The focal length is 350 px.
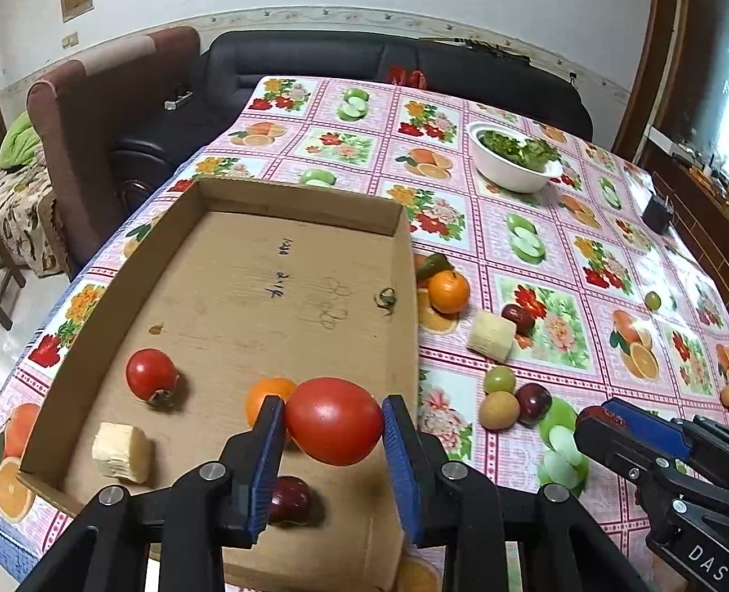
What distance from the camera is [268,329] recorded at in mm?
233

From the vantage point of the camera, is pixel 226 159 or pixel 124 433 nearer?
pixel 124 433

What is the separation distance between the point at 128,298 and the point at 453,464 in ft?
0.799

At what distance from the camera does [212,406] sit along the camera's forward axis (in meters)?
0.188

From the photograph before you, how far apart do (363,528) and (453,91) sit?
153.0 centimetres

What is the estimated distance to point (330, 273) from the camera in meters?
0.280

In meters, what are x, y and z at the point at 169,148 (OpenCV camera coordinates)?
(-0.690, -0.550, 1.033)

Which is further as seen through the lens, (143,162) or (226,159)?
(143,162)

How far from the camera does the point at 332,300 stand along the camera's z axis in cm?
26.1

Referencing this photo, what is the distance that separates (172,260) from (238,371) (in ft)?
0.433

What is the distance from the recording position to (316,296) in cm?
26.0

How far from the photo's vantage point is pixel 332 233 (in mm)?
318

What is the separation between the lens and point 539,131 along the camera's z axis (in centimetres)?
54.4

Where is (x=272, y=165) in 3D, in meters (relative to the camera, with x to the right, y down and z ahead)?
(-0.110, -0.162, 0.396)

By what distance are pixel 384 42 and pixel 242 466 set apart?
5.382ft

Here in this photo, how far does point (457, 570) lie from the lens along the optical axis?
0.155 feet

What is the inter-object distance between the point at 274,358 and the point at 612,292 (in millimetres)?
371

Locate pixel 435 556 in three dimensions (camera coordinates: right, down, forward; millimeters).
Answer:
(43, 141, 149)

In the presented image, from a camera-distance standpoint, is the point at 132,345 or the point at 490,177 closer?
the point at 132,345

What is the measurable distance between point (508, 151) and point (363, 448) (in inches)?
18.02

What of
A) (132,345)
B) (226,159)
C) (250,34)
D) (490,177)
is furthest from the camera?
(250,34)

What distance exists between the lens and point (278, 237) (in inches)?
11.95

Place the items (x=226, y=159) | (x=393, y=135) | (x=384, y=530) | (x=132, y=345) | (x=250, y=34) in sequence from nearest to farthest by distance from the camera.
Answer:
(x=384, y=530)
(x=132, y=345)
(x=226, y=159)
(x=393, y=135)
(x=250, y=34)
